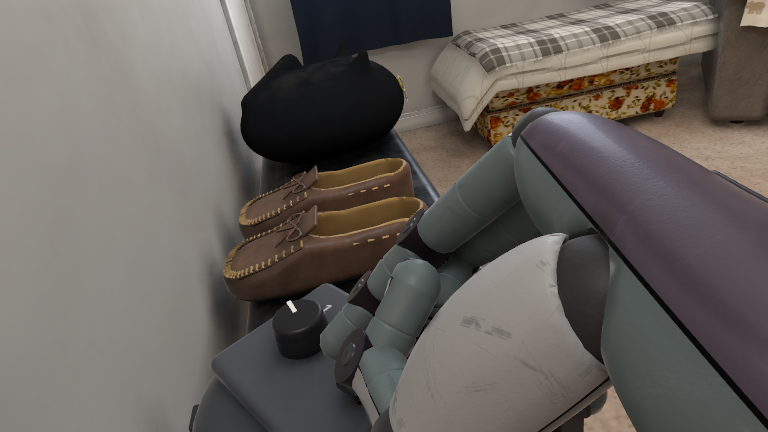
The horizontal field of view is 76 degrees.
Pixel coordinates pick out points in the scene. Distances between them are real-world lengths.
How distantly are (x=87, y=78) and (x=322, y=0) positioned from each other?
6.281 ft

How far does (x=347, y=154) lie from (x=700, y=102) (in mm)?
1955

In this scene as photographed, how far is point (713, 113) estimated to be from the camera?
1.957m

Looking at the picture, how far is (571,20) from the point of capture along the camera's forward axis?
2148 millimetres

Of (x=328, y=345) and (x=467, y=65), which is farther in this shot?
(x=467, y=65)

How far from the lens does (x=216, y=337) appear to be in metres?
0.606

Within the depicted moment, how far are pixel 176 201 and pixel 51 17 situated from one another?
0.238 meters

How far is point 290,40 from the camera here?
7.517ft

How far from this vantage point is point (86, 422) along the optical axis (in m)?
0.308

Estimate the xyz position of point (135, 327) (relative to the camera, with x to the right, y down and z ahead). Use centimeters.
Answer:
(-20.3, 9.1, 40.3)

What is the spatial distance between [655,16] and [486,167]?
7.227ft

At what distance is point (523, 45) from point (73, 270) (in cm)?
186.7

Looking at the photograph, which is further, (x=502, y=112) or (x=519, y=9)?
(x=519, y=9)

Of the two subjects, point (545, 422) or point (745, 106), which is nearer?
point (545, 422)

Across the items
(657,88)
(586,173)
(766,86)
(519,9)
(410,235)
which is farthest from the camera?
(519,9)

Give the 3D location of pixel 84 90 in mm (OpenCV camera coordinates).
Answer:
(-253, -106, 418)

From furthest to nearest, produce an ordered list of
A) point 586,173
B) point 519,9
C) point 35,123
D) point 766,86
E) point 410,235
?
1. point 519,9
2. point 766,86
3. point 35,123
4. point 410,235
5. point 586,173

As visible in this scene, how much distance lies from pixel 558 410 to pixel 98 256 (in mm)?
379

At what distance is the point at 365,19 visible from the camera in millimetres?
2262

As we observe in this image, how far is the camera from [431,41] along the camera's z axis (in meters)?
2.412

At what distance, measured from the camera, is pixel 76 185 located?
1.202 ft

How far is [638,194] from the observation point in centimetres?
8.0

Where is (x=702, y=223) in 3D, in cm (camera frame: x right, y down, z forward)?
(4.5, 0.1, 6.9)
